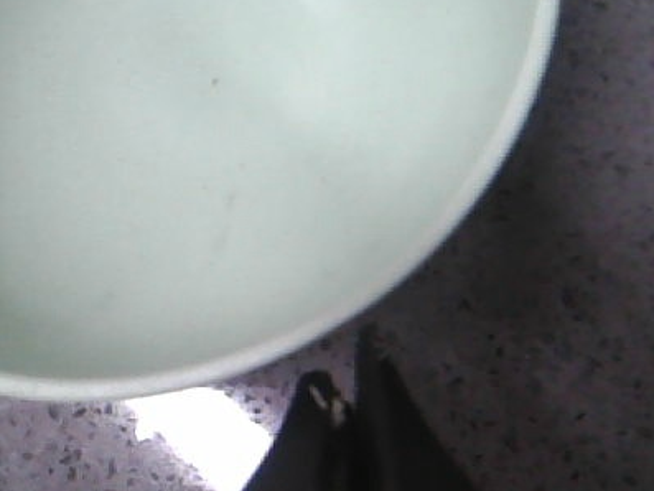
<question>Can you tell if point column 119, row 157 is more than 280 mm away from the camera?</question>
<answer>No.</answer>
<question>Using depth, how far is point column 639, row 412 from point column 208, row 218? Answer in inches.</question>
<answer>4 in.</answer>
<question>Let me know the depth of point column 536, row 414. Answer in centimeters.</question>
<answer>16 cm.</answer>
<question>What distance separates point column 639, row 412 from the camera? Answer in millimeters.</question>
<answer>158 mm.</answer>
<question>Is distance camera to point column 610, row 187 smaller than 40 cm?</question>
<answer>Yes.</answer>
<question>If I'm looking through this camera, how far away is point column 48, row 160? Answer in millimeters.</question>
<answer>168 mm.</answer>
